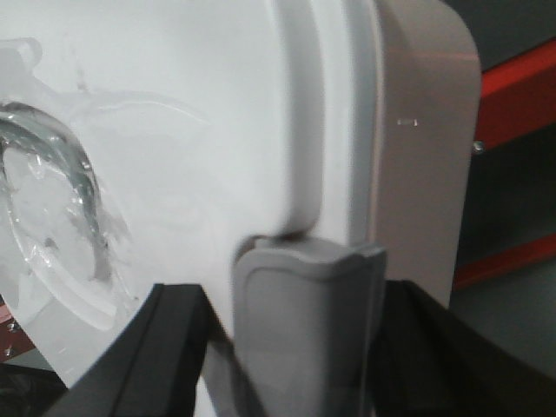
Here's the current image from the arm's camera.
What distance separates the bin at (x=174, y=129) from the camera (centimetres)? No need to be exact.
I'd say 10 centimetres.

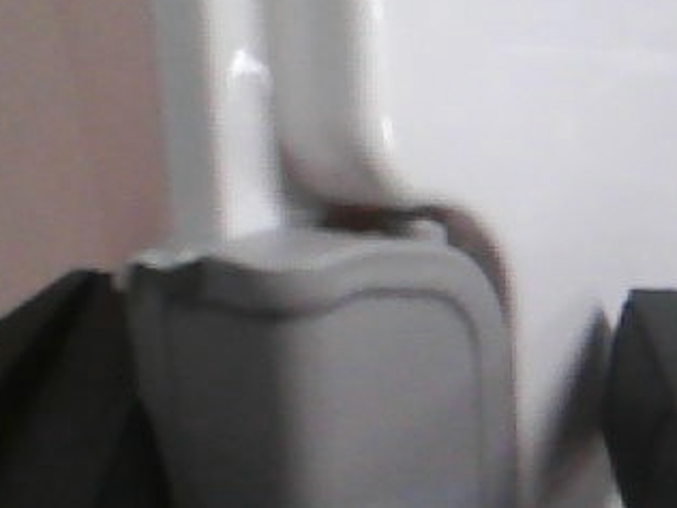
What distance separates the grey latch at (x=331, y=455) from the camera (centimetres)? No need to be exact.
I'd say 9 centimetres.

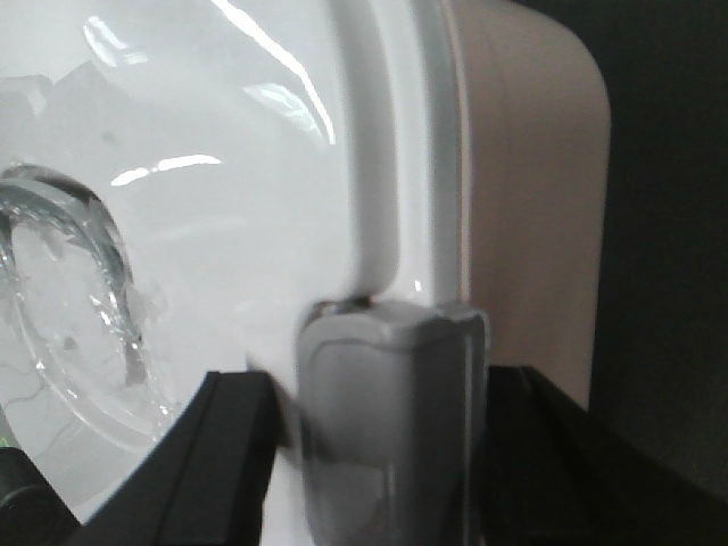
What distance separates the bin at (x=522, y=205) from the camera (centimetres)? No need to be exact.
I'd say 10 centimetres.

